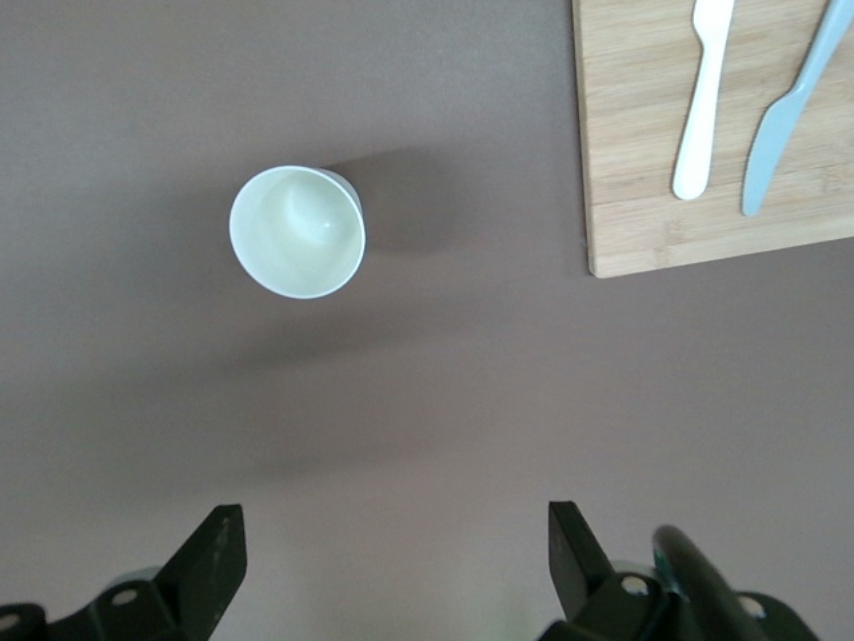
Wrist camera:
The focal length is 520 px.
The wooden cutting board at pixel (638, 46) stays put; if you carried the cup there, would you move it right or left across the image?
Answer: Right.
In the image, going from the wooden cutting board at pixel (638, 46) to the cup, is the direction up or down?
Answer: Down.
